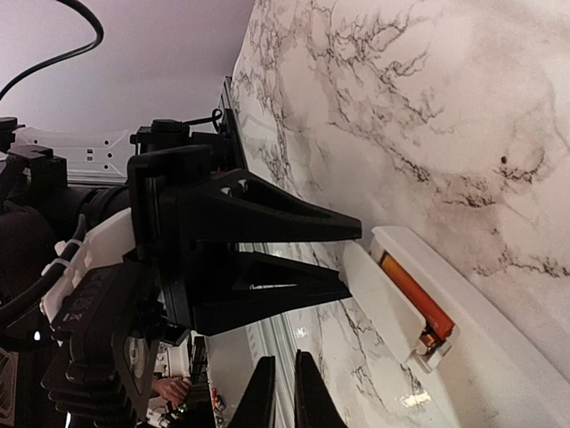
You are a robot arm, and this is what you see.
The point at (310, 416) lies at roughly 6.0 centimetres from the camera.
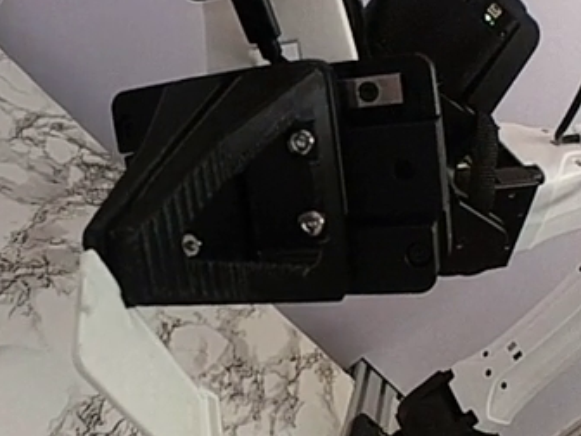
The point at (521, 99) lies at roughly 62.1 centimetres from the camera.
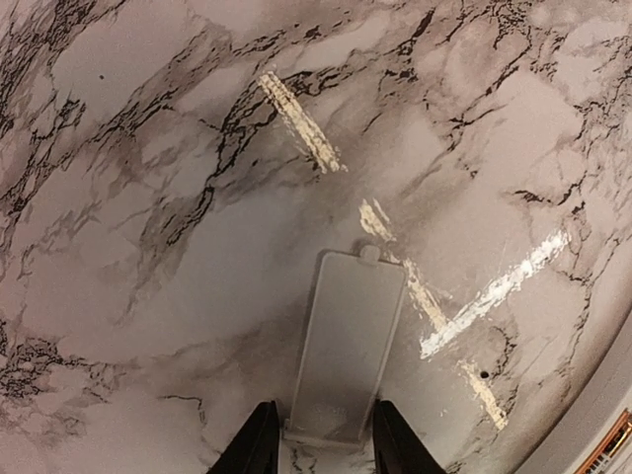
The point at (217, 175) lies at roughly 8.7 centimetres from the camera.
